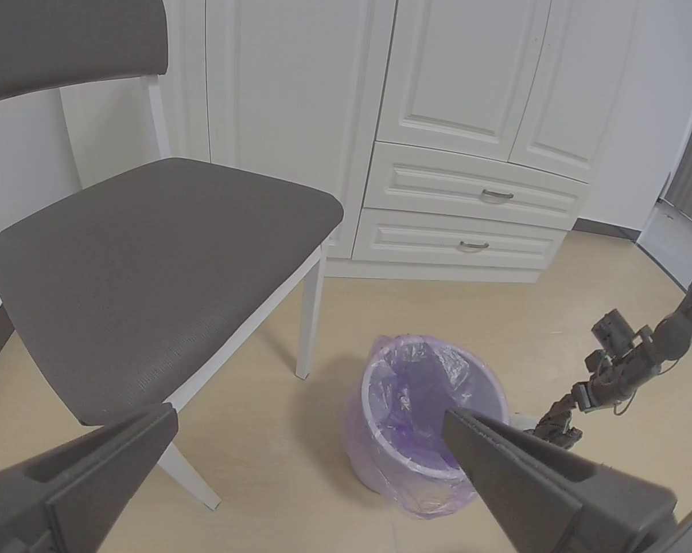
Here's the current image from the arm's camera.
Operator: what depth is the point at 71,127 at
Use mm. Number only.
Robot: 501
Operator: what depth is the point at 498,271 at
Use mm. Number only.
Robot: 1048
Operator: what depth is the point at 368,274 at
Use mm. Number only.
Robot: 975
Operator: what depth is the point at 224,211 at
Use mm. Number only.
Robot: 331
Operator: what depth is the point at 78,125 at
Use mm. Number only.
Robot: 502
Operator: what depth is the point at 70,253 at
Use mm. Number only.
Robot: 226
